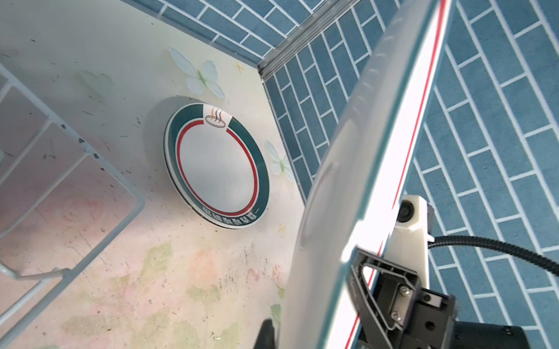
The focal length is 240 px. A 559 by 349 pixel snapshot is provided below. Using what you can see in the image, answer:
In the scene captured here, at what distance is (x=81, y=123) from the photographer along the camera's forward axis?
0.28m

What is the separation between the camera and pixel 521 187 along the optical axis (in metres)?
0.43

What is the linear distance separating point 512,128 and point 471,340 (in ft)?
1.38

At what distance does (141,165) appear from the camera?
31.4 cm

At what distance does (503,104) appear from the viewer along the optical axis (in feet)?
1.45

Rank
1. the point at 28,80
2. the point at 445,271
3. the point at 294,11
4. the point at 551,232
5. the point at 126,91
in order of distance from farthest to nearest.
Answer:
the point at 294,11, the point at 445,271, the point at 551,232, the point at 126,91, the point at 28,80

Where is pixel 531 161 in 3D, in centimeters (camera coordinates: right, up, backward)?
(44.5, 2.1, -42.2)

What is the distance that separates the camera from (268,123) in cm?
59.6

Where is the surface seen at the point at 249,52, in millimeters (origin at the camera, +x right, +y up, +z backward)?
(-78, 293, -646)

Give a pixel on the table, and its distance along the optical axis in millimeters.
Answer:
[96, 48], 327 millimeters

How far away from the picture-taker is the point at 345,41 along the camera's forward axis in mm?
597

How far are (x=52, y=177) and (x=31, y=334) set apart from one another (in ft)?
0.43

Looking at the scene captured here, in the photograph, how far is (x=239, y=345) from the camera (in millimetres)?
323

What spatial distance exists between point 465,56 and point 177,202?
57.1 cm

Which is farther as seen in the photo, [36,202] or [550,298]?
[550,298]

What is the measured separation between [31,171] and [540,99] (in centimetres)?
71.4

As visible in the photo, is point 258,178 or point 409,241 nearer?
point 409,241

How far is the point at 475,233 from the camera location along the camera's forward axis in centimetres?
46.6
